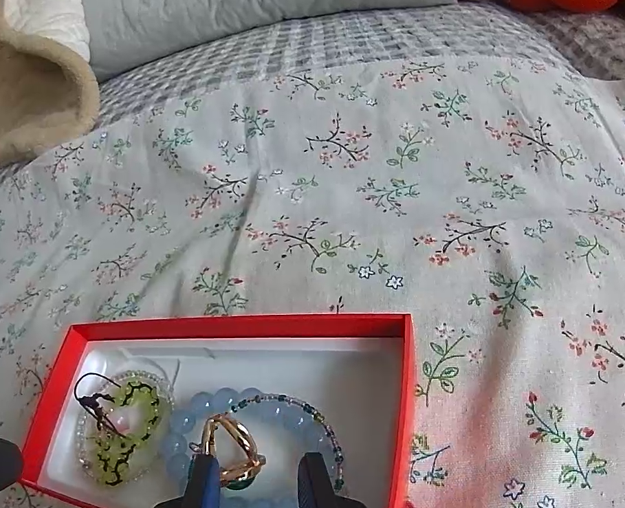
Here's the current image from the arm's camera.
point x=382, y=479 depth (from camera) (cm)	12.5
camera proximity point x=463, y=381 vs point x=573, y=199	point x=463, y=381
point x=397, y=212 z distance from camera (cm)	28.5
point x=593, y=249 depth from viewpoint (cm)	21.8
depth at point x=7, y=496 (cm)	18.6
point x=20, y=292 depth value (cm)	34.5
